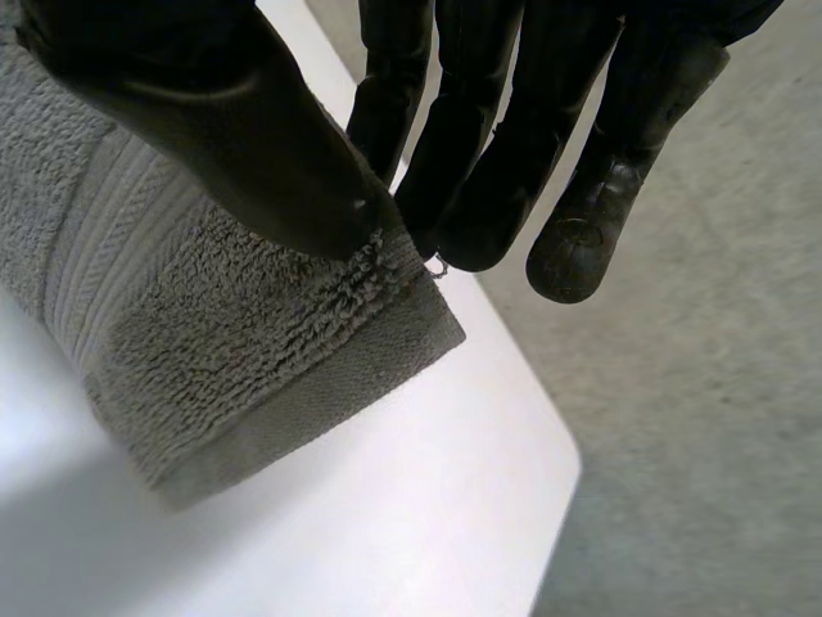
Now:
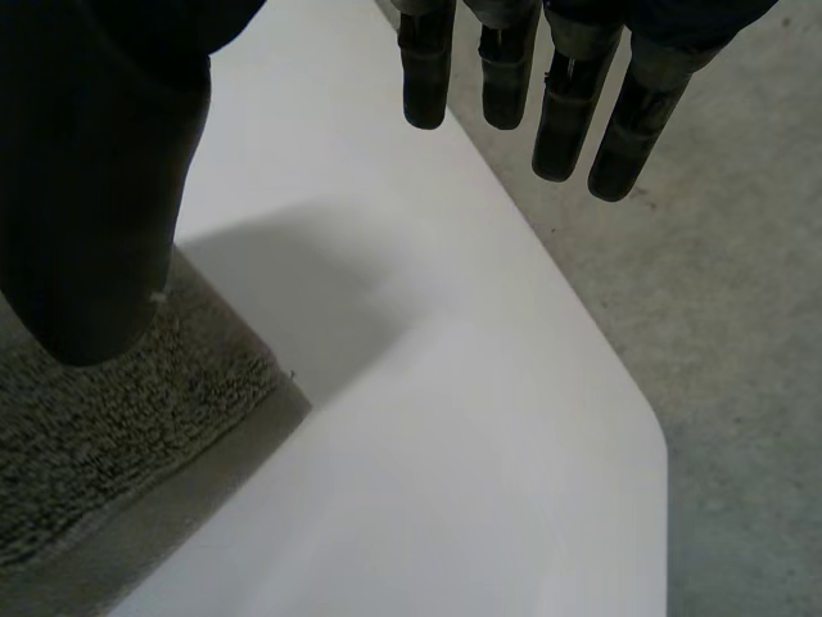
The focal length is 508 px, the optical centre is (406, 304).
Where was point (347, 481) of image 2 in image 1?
[355, 427]
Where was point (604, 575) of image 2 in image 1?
[503, 522]
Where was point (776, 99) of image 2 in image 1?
[645, 235]
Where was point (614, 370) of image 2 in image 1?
[544, 408]
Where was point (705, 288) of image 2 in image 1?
[608, 354]
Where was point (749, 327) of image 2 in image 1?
[636, 383]
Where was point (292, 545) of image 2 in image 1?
[329, 447]
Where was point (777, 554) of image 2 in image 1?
[663, 557]
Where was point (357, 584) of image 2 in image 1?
[356, 473]
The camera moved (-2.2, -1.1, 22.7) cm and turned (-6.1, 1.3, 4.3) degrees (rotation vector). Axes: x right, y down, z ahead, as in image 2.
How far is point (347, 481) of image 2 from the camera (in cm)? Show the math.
In image 1: (355, 427)
Lens distortion: small
With the camera's turn undone = (355, 427) rotated by (6.1, -1.3, -4.3) degrees = (352, 375)
Shift in y = 375 - 481 = -106 px
Pixels from centre = 375 - 304 = 71 px
Depth = (focal length * move down - pixels from centre * move ahead) / shift = (508 * (-1.1) - 71 * 22.7) / (-106) = (-558.8 - 1611.7) / (-106) = -2170.5 / (-106) = 20.5 cm
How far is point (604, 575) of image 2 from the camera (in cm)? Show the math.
In image 1: (503, 522)
Lens distortion: small
With the camera's turn undone = (503, 522) rotated by (6.1, -1.3, -4.3) degrees = (501, 453)
Shift in y = 453 - 575 = -122 px
Pixels from centre = 453 - 304 = 149 px
Depth = (focal length * move down - pixels from centre * move ahead) / shift = (508 * (-1.1) - 149 * 22.7) / (-122) = (-558.8 - 3382.3) / (-122) = -3941.1 / (-122) = 32.3 cm
